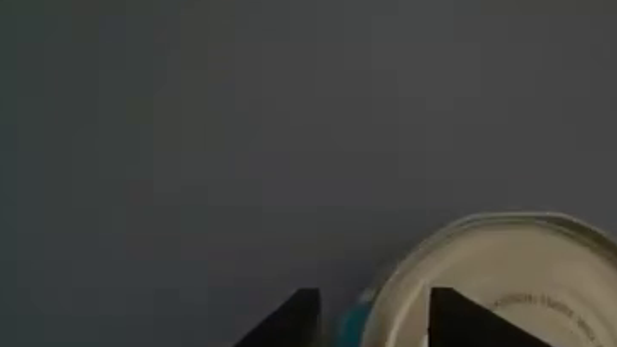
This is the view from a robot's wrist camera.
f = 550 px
Query: Tell me the distance between the camera and the tin @ (570, 284). [millimeters] Return JSON.
Result: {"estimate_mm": 129}
Query: Give an estimate of the distance between the tin @ (570, 284) and the point at (138, 284). [millimeters] Return JSON.
Result: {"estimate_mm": 111}
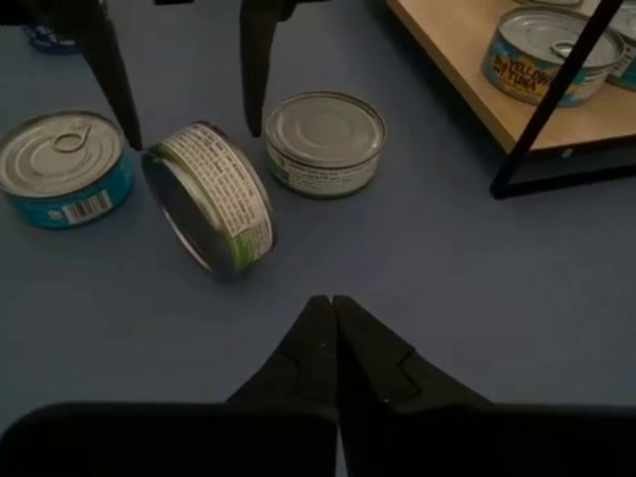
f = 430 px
Query: Tell me the distance between the camera and the point at (626, 204). [millimeters] Return JSON.
Result: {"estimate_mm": 332}
Query: Give an estimate of the distance between the flat silver-lidded can @ (325, 139) and the point at (626, 204). [millimeters] Return JSON.
Result: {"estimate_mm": 227}
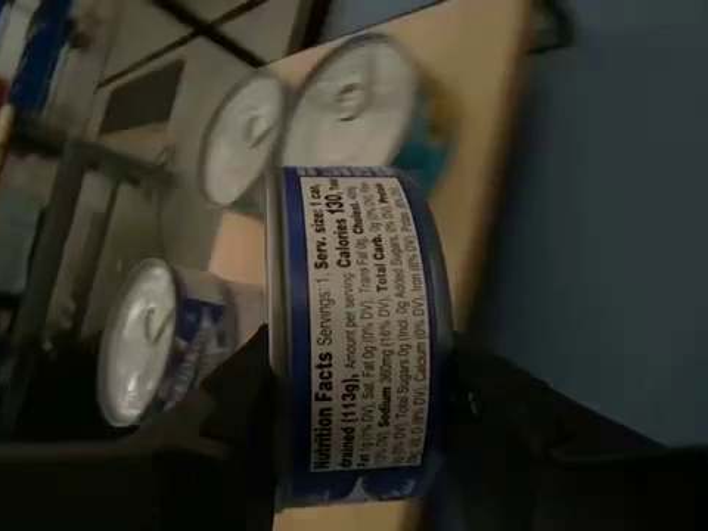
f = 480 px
Query: Tell me the distance between the camera and the point at (329, 84). [millimeters] Return JSON.
Result: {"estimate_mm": 231}
Query: Give an estimate of the distance between the blue-labelled tin @ (354, 332) and the point at (180, 134). [millimeters] Return JSON.
Result: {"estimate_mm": 2568}
